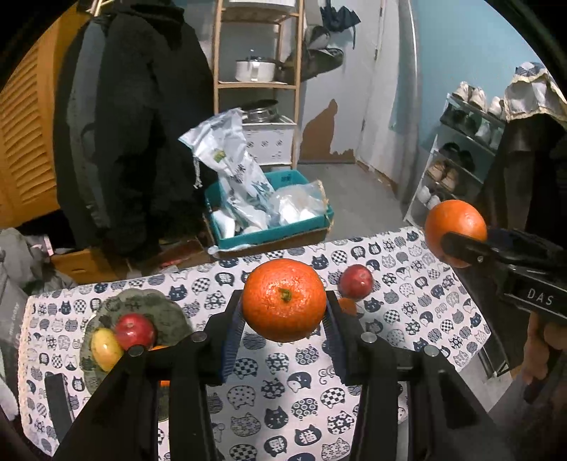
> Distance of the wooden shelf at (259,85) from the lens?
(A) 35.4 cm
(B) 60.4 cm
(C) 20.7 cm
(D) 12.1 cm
B
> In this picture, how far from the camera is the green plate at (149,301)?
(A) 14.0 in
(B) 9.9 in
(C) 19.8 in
A
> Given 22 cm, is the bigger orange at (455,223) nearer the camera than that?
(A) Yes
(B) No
A
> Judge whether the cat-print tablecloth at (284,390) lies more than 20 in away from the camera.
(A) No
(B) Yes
A
